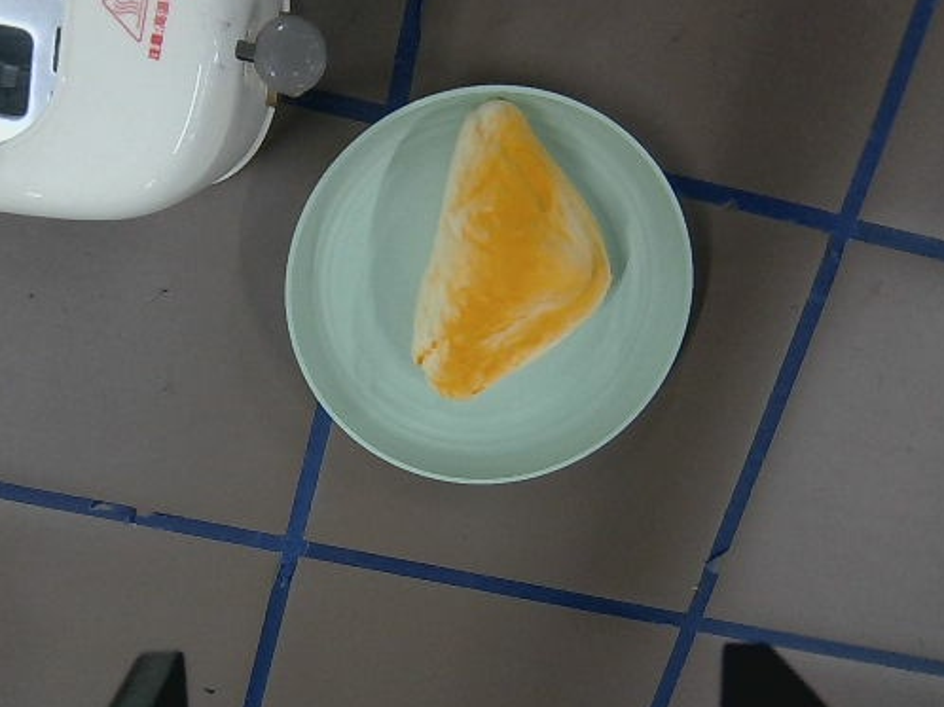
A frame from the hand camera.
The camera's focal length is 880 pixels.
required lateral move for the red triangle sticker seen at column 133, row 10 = left
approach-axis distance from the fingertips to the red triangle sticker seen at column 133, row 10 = 11.7 cm
